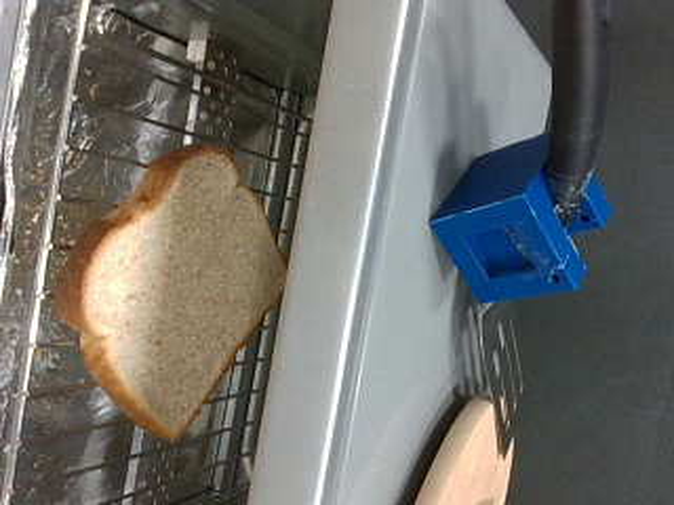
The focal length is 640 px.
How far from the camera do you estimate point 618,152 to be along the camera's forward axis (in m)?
0.481

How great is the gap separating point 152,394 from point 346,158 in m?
0.136

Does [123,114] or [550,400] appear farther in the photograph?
[550,400]

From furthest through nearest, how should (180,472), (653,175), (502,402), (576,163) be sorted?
(653,175) → (180,472) → (502,402) → (576,163)

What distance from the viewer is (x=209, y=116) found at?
1.127ft

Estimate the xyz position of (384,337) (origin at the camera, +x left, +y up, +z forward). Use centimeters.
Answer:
(-1.3, -3.0, 22.1)

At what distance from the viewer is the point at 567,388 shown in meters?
0.483

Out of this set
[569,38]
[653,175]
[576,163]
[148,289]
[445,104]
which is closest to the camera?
[569,38]

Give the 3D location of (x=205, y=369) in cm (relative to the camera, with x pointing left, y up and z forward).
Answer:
(6.4, -5.4, 29.2)

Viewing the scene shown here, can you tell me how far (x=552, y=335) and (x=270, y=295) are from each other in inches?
10.25

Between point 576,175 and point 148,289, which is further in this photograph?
point 148,289

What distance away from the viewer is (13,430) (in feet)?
0.767

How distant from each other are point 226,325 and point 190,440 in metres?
0.144

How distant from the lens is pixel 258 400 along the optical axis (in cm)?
45.7

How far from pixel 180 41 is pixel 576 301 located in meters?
0.334

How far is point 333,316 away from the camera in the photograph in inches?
7.97

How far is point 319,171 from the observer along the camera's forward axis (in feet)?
0.666

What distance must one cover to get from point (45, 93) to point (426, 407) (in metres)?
0.215

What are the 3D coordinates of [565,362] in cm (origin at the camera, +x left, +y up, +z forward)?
(-16.4, -8.5, 48.5)

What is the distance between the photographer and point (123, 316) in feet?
0.813

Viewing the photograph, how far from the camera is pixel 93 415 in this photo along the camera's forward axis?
348 millimetres

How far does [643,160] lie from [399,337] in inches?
12.80

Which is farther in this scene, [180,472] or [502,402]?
[180,472]
